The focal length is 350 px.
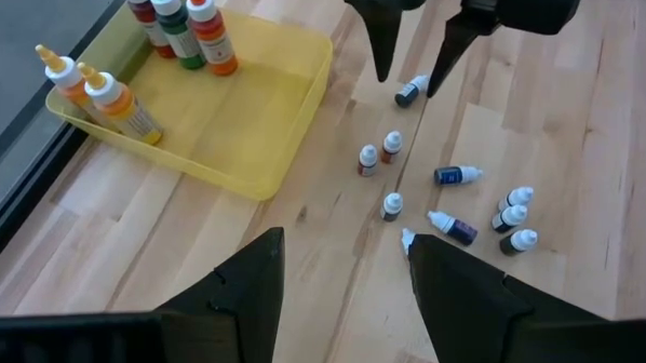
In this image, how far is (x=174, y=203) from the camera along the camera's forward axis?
373 mm

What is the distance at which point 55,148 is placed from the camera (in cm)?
38.6

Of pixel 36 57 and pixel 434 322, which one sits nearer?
pixel 434 322

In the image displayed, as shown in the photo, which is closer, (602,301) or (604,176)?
(602,301)

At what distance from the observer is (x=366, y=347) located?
0.314 metres

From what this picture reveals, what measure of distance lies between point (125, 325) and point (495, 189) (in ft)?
1.286

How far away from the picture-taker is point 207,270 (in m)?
0.345

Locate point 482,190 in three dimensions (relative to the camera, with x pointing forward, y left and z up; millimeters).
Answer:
(370, -168, -10)

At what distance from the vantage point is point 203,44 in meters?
0.393

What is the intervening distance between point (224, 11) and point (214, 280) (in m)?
0.401

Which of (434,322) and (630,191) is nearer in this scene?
(434,322)

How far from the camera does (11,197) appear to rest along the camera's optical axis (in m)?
0.361

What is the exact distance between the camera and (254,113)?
41.5cm

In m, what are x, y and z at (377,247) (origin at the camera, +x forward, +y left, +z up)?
(0.349, -0.054, -0.066)

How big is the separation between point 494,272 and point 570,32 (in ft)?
1.689

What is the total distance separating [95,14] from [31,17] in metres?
0.322

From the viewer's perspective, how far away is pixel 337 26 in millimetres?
466

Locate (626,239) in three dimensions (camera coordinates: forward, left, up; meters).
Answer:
(0.346, -0.301, -0.057)

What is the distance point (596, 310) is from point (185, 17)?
50.7 centimetres

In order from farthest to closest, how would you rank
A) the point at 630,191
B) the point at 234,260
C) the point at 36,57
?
1. the point at 36,57
2. the point at 630,191
3. the point at 234,260

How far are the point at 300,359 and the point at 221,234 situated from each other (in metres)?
0.142

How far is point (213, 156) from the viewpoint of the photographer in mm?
396

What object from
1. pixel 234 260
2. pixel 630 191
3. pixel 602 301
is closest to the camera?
pixel 234 260
